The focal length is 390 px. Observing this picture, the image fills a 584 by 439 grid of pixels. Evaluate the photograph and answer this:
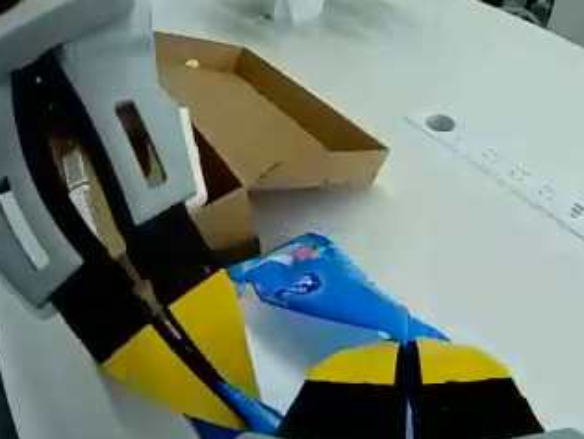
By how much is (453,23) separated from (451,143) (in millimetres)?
469

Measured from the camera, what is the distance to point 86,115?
10.0 cm

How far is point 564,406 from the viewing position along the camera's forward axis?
0.23 meters

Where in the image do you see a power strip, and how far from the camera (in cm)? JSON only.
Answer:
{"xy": [516, 182], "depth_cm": 39.0}

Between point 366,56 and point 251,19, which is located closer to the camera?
point 366,56

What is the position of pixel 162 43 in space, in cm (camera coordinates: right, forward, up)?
(-18.2, 45.5, 21.5)

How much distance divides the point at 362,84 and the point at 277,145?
0.23 meters

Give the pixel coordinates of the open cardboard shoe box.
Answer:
(258,119)

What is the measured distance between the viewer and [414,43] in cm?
65.1

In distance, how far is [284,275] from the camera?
151 millimetres

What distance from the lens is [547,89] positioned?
20.84 inches

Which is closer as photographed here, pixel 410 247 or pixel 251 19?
pixel 410 247

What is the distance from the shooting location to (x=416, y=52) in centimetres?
62.4

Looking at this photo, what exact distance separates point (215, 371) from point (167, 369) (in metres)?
0.01

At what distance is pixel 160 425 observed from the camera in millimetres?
259

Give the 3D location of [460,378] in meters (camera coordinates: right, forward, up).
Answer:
(0.036, 0.079, -0.038)

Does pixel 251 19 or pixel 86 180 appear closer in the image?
pixel 86 180

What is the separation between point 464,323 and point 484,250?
0.274 feet

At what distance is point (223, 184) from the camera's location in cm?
32.6
